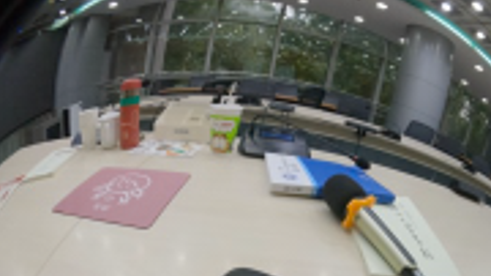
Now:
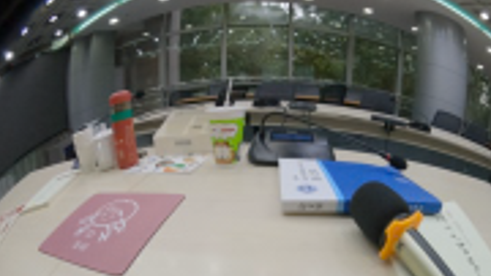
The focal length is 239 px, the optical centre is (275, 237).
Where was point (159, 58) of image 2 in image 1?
[147, 46]
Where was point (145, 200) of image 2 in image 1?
[156, 176]
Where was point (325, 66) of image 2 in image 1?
[306, 68]
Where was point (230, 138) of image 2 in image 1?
[228, 131]
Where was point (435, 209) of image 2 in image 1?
[389, 199]
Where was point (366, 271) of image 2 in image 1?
[333, 235]
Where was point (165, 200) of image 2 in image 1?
[174, 177]
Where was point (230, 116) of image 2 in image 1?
[229, 113]
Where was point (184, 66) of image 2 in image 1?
[168, 56]
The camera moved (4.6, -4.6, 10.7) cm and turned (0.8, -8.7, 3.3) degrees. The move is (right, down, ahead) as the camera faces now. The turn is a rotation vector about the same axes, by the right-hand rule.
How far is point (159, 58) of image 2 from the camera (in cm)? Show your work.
In image 1: (147, 46)
Lens distortion: too large to triangulate
Depth ≈ 361.4 cm
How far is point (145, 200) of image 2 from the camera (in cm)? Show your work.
In image 1: (156, 176)
Lens distortion: too large to triangulate
Depth ≈ 39.3 cm
